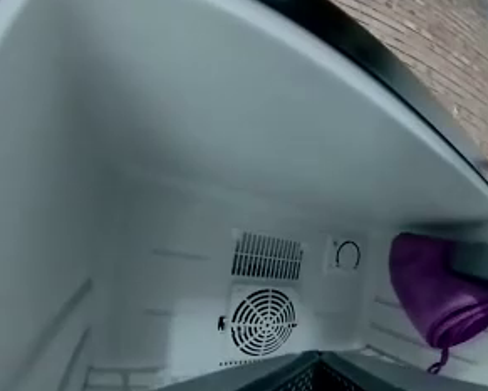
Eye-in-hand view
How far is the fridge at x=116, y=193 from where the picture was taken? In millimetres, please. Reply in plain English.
Measured from the camera, the fridge at x=116, y=193 is 237 millimeters away.
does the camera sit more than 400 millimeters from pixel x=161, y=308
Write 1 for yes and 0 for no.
0
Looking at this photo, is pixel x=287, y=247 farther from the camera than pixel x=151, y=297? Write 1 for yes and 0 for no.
1
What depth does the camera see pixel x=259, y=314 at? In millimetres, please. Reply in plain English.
The camera's distance to pixel x=259, y=314 comes out to 272 millimeters.
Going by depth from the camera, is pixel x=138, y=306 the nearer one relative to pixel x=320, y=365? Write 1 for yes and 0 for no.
0
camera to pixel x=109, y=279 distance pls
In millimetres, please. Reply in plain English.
From where the picture was taken, pixel x=109, y=279 is about 229 millimeters away.
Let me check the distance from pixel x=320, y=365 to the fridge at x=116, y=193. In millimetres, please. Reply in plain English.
Measured point to point, pixel x=320, y=365 and the fridge at x=116, y=193 are 223 millimeters apart.
